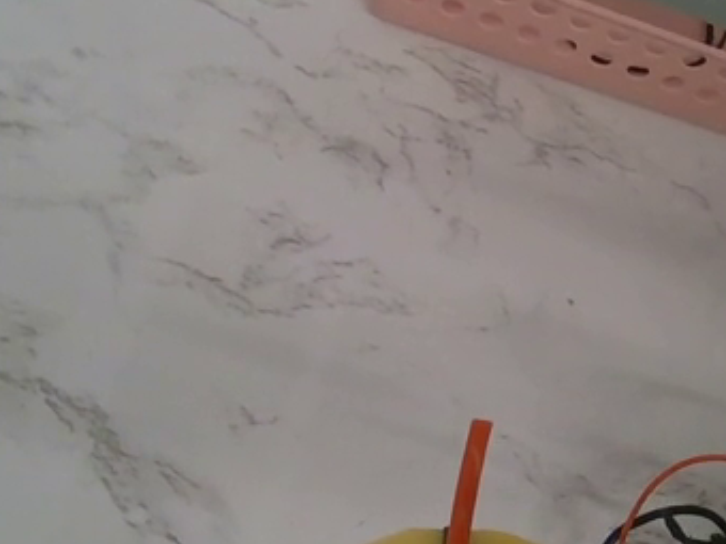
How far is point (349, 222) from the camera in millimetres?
293

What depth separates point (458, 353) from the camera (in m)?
0.281

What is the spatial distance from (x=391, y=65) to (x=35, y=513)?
19.6 centimetres

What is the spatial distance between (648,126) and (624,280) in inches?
2.73

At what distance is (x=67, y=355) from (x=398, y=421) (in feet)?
0.341

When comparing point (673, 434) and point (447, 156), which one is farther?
point (447, 156)

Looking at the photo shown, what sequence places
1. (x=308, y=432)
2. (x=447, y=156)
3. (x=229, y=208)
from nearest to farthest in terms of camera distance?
(x=308, y=432)
(x=229, y=208)
(x=447, y=156)

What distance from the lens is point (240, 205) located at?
0.289m

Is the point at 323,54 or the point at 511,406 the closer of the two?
the point at 511,406

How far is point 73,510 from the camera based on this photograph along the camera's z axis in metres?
0.246

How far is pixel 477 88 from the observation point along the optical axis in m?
0.322

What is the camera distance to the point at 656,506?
27.1 cm

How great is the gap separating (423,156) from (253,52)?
7.2 centimetres

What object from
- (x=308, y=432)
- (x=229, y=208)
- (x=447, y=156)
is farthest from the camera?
(x=447, y=156)

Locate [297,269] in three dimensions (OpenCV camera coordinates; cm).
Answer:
(-2.1, 0.0, 28.4)

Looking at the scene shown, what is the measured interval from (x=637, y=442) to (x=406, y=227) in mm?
110

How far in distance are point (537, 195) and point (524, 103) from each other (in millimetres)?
39

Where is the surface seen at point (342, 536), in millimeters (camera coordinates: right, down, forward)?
(-6, 81, 254)

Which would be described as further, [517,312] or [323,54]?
[323,54]

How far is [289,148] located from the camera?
30.0 centimetres

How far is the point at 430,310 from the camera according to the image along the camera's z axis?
28.5 cm

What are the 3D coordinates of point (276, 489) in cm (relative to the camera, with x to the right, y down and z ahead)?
(-2.6, 6.7, 25.6)

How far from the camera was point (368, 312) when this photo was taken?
0.282 metres
